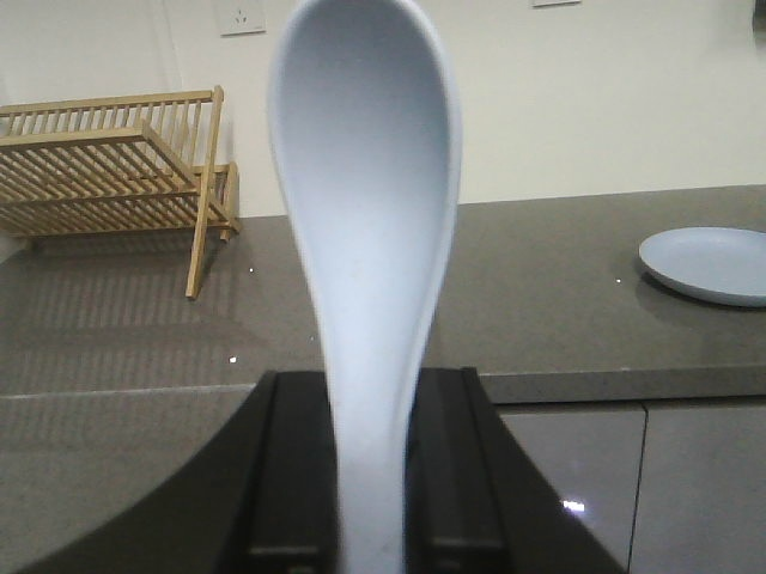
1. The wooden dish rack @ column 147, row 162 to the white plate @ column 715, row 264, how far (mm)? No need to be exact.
Straight line: 827 mm.
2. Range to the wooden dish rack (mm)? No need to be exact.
863 mm from the camera.
